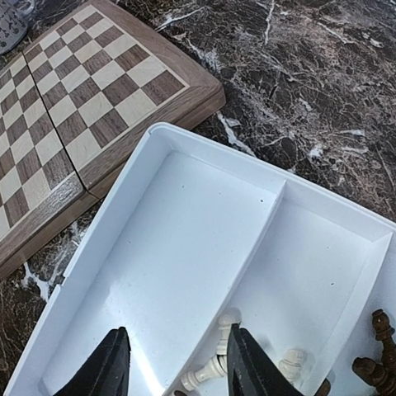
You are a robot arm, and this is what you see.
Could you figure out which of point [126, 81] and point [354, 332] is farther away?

point [126, 81]

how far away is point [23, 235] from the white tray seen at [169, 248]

133mm

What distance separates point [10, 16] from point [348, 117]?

518mm

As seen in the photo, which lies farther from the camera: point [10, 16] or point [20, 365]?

point [10, 16]

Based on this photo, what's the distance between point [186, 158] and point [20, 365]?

217mm

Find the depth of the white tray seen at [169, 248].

211mm

